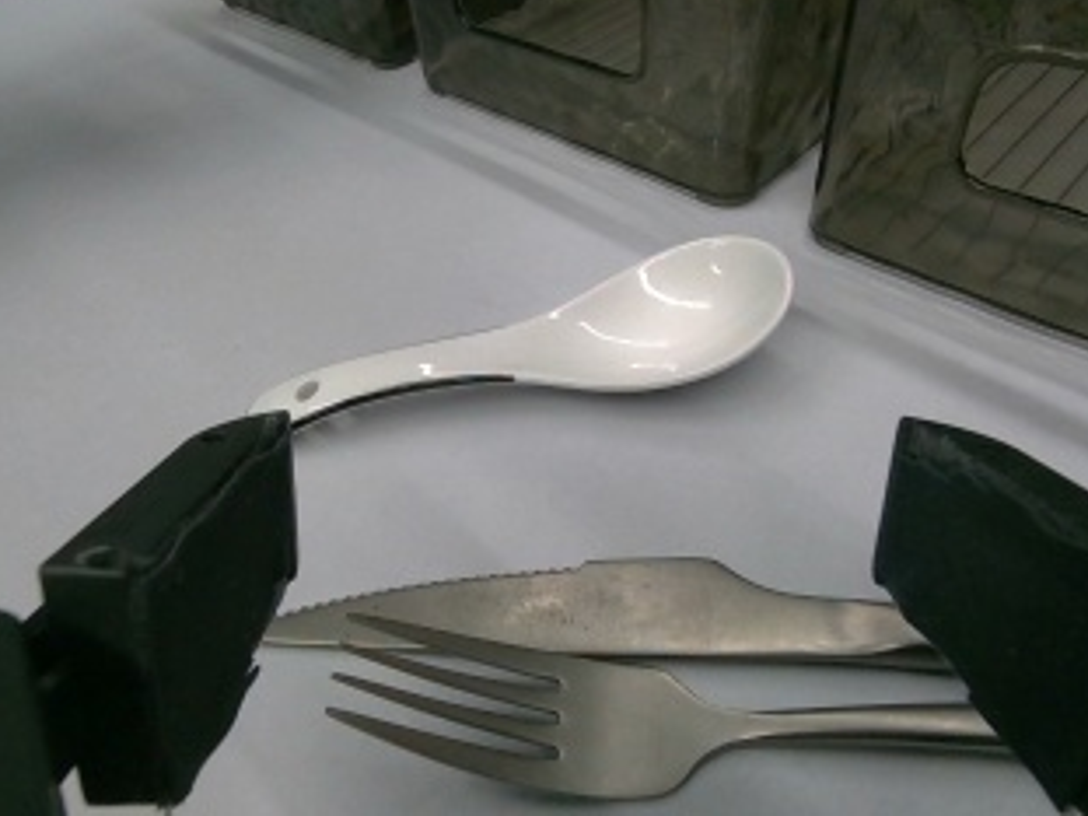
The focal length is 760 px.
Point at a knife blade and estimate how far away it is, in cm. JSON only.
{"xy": [617, 607], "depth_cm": 14.4}
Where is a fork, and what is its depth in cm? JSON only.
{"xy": [620, 733], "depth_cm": 12.9}
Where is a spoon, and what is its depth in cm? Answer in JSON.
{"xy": [676, 316], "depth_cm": 18.2}
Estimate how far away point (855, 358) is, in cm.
18.2
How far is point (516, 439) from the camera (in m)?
0.18
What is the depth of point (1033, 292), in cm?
17.5
